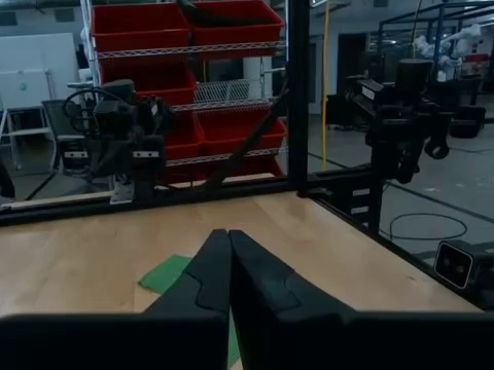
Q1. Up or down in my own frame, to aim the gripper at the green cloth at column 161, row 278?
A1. down

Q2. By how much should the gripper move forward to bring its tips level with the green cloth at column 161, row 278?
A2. 0.309 m

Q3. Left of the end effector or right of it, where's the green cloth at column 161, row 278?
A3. left

